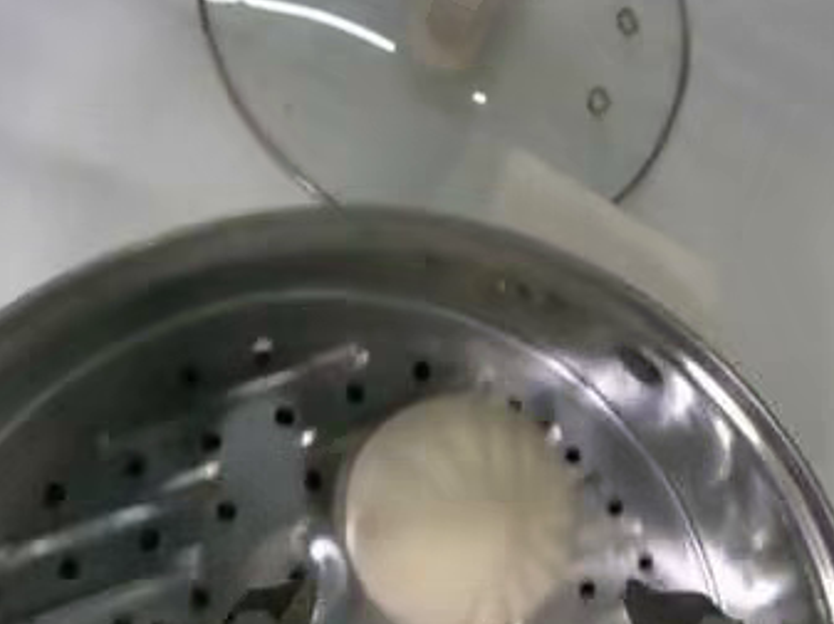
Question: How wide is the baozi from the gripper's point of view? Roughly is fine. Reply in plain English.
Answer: About 0.07m, judging by the image.

